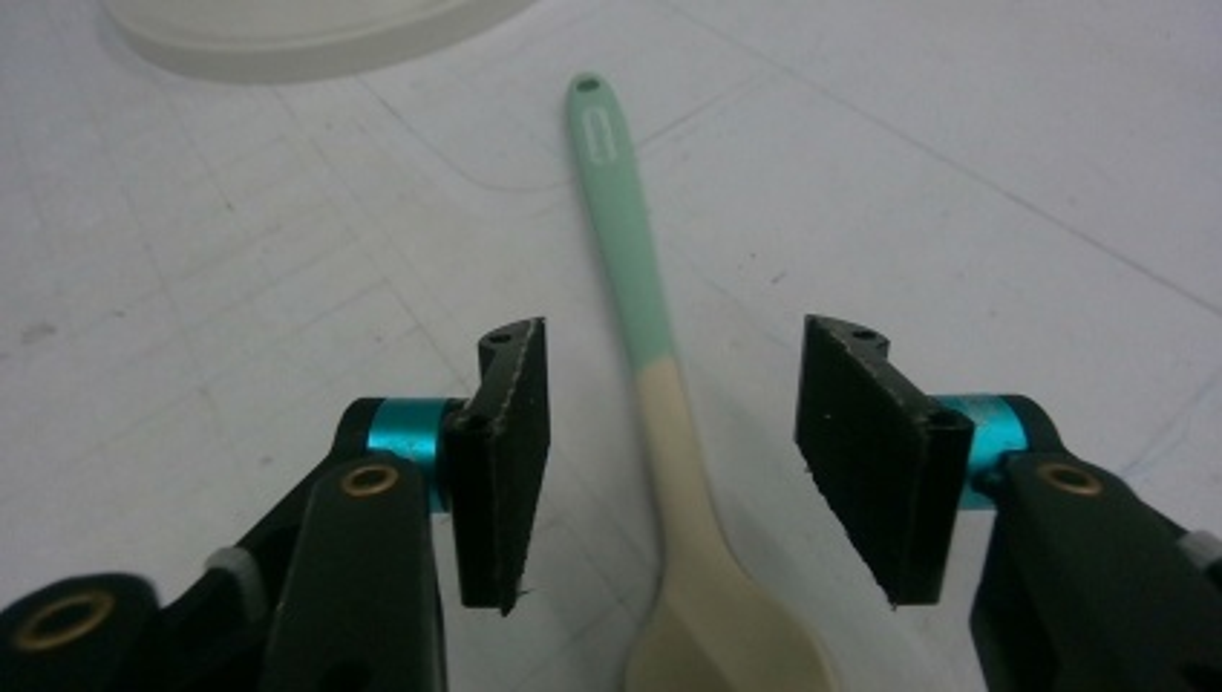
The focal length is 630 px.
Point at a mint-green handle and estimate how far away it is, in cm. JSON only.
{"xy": [595, 116], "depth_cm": 17.9}
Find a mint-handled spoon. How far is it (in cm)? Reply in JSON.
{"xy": [724, 641], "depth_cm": 9.9}
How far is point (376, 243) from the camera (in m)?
0.163
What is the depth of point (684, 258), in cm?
15.0
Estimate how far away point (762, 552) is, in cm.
11.0
